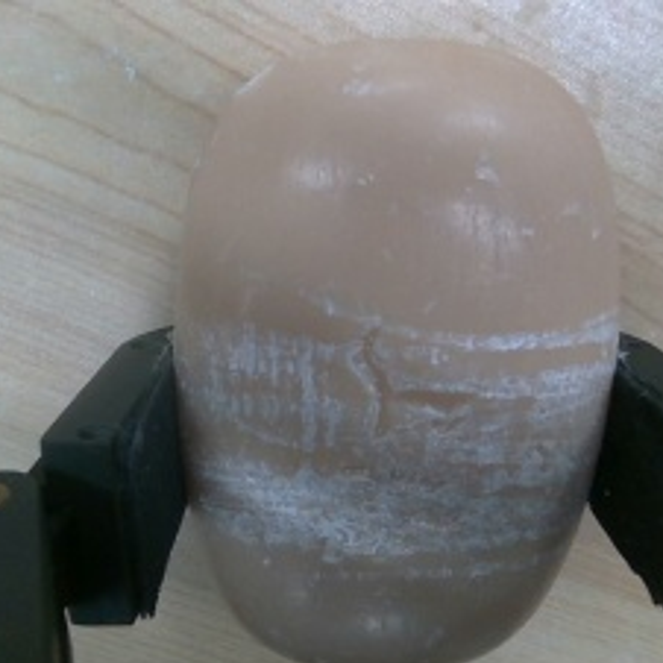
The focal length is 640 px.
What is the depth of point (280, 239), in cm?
6.7
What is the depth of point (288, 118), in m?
0.068
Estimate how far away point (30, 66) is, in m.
0.088
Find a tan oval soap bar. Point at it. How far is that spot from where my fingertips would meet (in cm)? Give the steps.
Where the fingertips would meet: at (395, 388), depth: about 11.2 cm
Tan oval soap bar: at (394, 335), depth: about 6.8 cm
Forward = object depth - fingertip depth = 6.8 - 11.2 = -4.4 cm
Right of the fingertips: about -0.4 cm
Down from the fingertips: about -0.8 cm
Distance = sqrt(forward^2 + right^2 + down^2) = sqrt((-4.4)^2 + (-0.4)^2 + (-0.8)^2) = 4.5 cm
